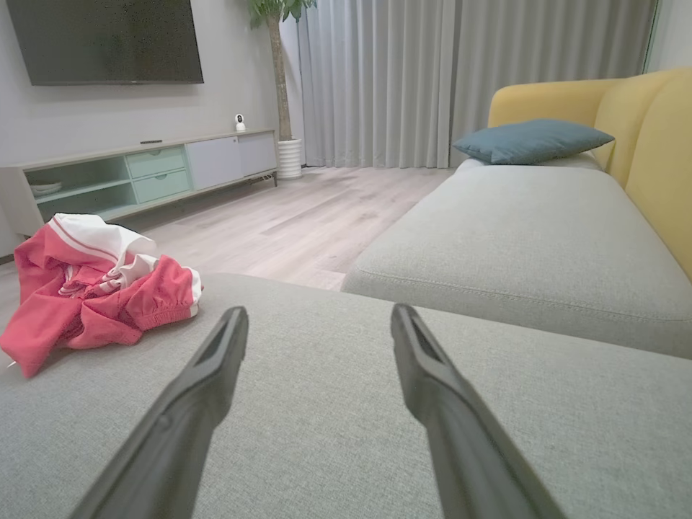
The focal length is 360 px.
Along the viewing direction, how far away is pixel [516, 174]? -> 1308 mm
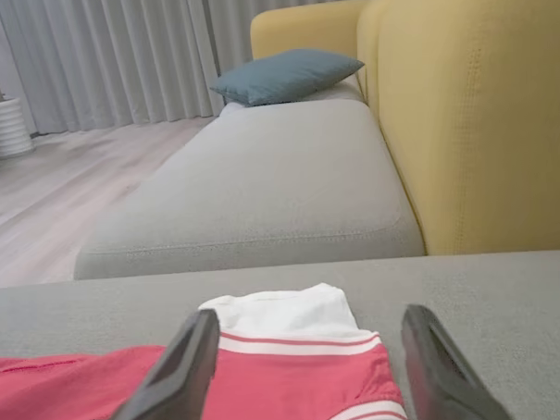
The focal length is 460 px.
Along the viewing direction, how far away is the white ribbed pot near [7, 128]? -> 3343 mm
